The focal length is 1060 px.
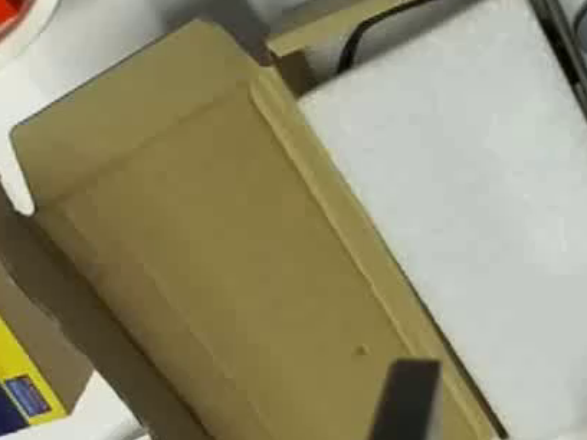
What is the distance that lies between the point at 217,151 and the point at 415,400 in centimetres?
35.7

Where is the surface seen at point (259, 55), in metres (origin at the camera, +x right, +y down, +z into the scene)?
(-0.014, -0.080, 0.533)

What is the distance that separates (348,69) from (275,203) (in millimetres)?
71

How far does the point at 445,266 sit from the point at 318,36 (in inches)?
4.94

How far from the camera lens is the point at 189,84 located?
1.557 ft

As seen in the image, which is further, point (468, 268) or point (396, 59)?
point (468, 268)

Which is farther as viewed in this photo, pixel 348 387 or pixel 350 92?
pixel 348 387

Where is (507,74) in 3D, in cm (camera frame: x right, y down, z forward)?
(9.5, -6.6, 46.9)

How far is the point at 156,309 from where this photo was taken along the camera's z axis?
0.489 m

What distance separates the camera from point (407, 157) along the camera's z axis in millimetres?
493

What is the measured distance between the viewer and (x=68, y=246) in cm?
47.1

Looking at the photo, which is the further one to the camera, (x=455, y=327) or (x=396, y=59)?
(x=455, y=327)

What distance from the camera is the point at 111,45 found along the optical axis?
54.1cm

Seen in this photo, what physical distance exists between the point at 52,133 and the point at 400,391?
13.11 inches

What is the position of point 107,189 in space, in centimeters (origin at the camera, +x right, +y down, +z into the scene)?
(-7.6, -1.2, 47.3)

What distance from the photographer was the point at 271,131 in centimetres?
49.8

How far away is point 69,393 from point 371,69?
0.813ft

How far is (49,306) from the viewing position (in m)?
0.446

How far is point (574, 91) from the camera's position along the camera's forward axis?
47.1cm

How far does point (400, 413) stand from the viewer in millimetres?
136

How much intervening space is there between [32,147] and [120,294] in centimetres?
7.3
